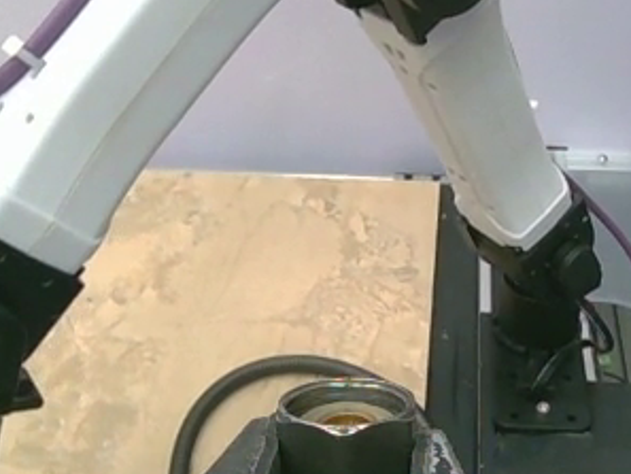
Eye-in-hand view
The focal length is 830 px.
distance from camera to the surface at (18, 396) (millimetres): 357
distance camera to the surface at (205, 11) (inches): 13.0
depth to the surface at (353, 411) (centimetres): 13.5
